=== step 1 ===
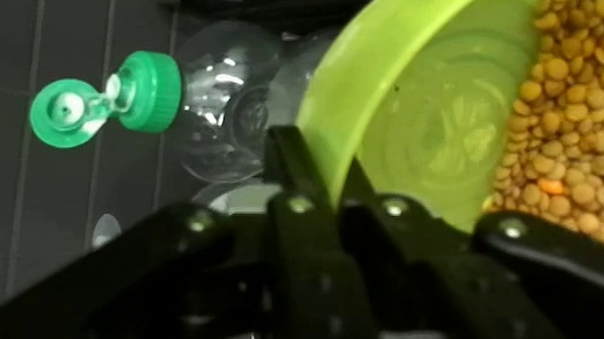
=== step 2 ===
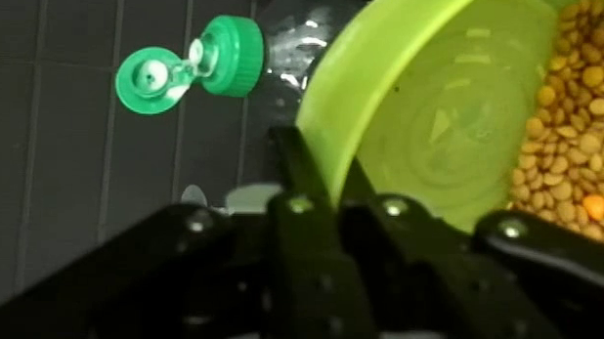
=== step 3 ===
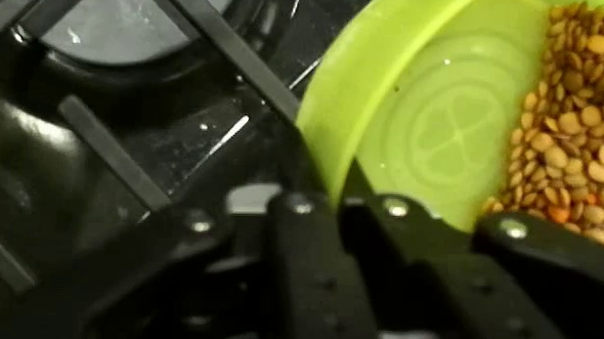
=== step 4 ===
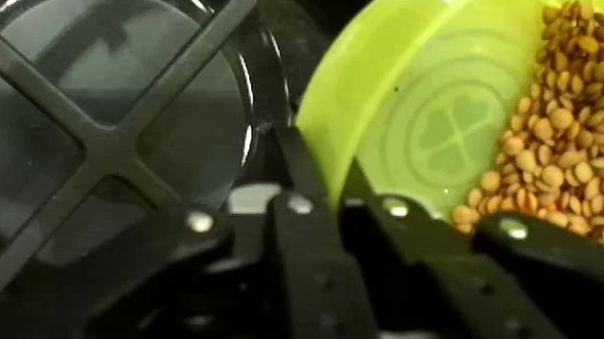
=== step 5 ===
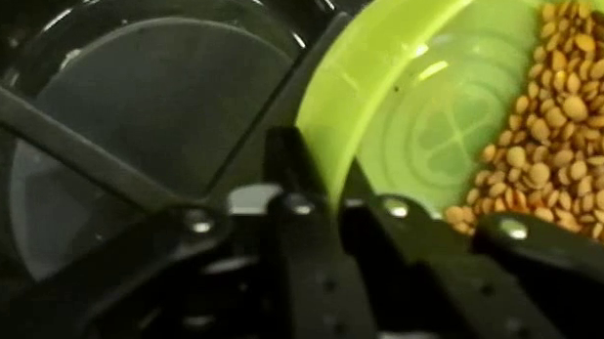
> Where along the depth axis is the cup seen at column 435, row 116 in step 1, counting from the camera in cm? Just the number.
20.9
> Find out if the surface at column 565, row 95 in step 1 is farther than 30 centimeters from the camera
no
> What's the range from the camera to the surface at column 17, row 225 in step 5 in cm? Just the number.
22.0
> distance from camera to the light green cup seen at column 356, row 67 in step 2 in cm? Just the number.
15.6
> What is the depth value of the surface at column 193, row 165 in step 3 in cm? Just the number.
33.6
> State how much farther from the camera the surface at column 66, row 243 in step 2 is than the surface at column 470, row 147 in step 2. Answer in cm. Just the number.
22.5
